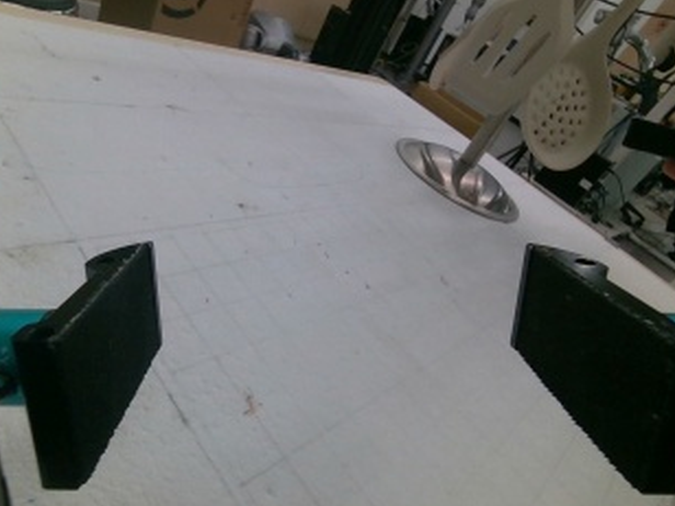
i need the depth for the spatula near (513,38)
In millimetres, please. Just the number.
426

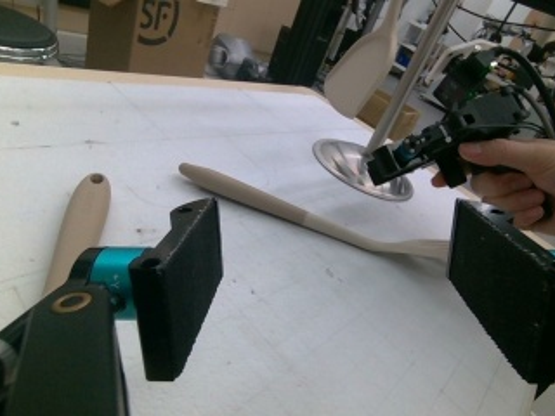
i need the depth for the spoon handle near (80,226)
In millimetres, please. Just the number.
226

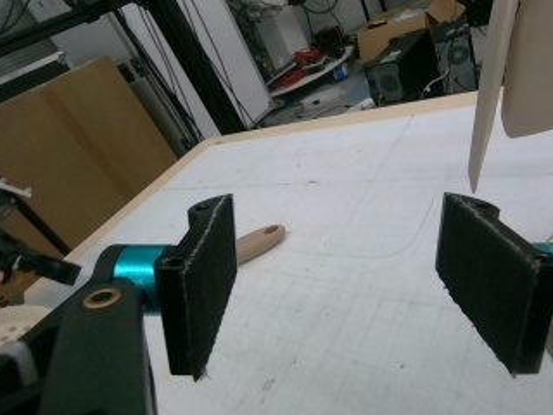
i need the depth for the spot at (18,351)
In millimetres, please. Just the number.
65

